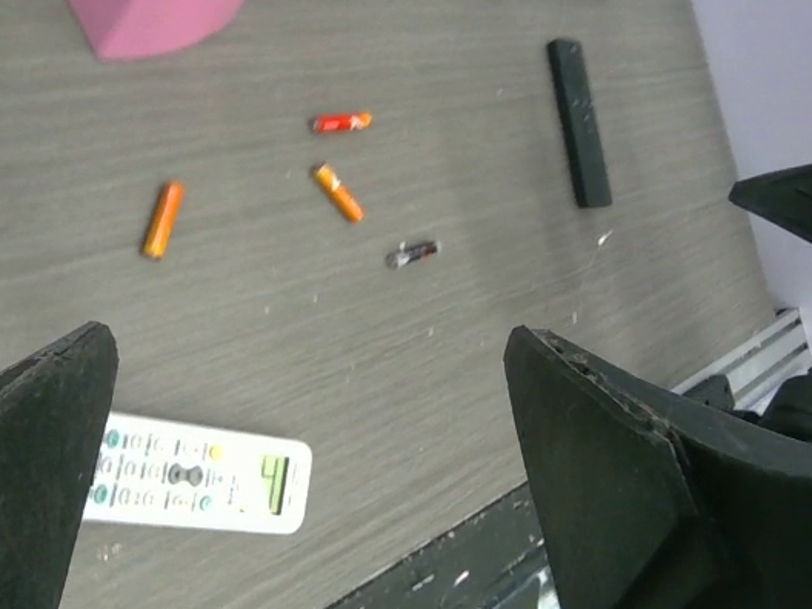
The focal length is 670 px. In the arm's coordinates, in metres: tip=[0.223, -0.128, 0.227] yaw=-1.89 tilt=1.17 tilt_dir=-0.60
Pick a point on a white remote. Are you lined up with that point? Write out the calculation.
White remote: pixel (182, 474)
Where the gripper would land, going straight down: (82, 366)
Gap right in the image ≈ 0.045 m
Gap up in the image ≈ -0.051 m
Image right, in the arm's axes = (cos(yaw), sin(yaw)) = (cos(-1.89), sin(-1.89)) = (-0.314, -0.949)
Image up, in the arm's axes = (-sin(yaw), cos(yaw)) = (0.949, -0.314)
Move = gap right · image right + gap up · image up = 0.045 · (-0.314, -0.949) + (-0.051) · (0.949, -0.314) = (-0.063, -0.027) m
Goal = tip + move = (0.223, -0.128) + (-0.063, -0.027) = (0.160, -0.155) m
Length of the move = √((-0.063)² + (-0.027)²) = 0.069 m
Lined up (within 0.02 m)? 0.069 ≥ 0.02, so no
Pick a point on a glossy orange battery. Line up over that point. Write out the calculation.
Glossy orange battery: pixel (173, 193)
Where the gripper would land, going straight down: (82, 366)
Gap right in the image ≈ 0.038 m
Gap up in the image ≈ 0.094 m
Image right, in the arm's axes = (cos(yaw), sin(yaw)) = (cos(-1.89), sin(-1.89)) = (-0.314, -0.949)
Image up, in the arm's axes = (-sin(yaw), cos(yaw)) = (0.949, -0.314)
Move = gap right · image right + gap up · image up = 0.038 · (-0.314, -0.949) + 0.094 · (0.949, -0.314) = (0.077, -0.066) m
Goal = tip + move = (0.223, -0.128) + (0.077, -0.066) = (0.300, -0.194) m
Length of the move = √(0.077² + (-0.066)²) = 0.101 m
Lined up already (within 0.02 m)? 0.101 ≥ 0.02, so no
